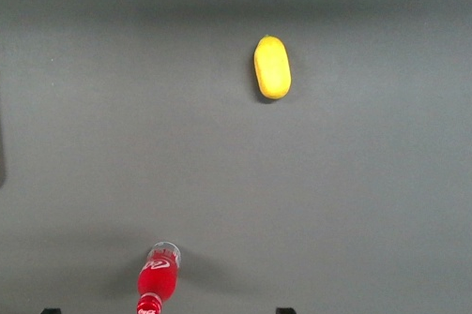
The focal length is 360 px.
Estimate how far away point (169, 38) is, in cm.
54.5
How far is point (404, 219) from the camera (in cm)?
57.9
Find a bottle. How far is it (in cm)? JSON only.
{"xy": [157, 282], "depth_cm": 46.0}
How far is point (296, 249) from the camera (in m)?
0.593
